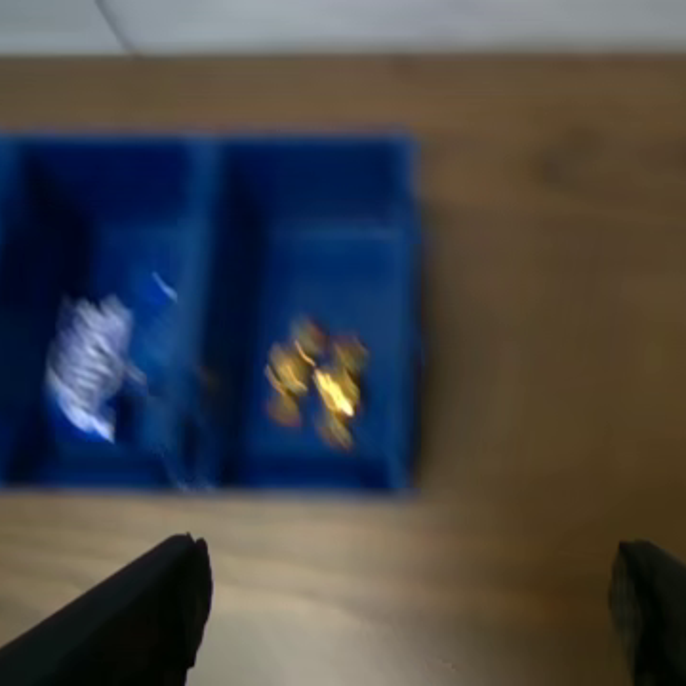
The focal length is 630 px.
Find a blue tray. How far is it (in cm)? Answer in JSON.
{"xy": [265, 221], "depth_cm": 35.4}
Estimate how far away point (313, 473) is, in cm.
30.8
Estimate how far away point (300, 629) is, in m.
0.301
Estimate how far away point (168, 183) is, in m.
0.325
